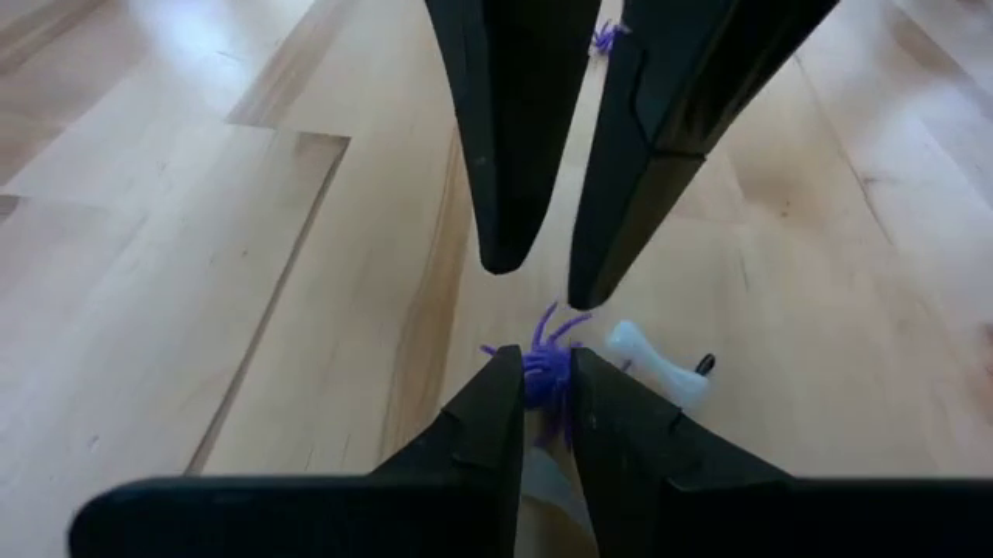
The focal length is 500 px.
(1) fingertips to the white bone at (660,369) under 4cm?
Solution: yes
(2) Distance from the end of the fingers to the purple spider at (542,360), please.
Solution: Around 0.6cm, I'd say.
